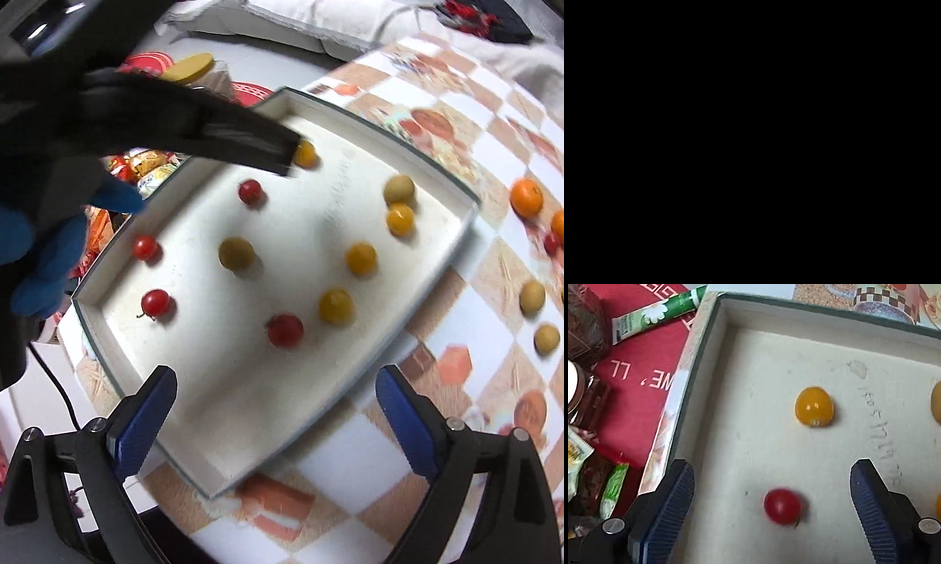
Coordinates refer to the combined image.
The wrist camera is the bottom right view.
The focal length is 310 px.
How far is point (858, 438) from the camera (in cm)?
17.7
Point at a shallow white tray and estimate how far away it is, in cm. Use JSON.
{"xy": [879, 338], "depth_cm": 18.2}
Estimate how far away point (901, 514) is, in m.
0.080
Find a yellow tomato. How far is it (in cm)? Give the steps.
Location: (814, 407)
Edges: (814, 386), (814, 427)
Apparent span = 427 - 386 = 41 px
Real span ≈ 2.3 cm
Distance = focal length · real span / apparent span = 310 · 2.3 / 41 = 17.4 cm
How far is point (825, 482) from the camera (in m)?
0.170
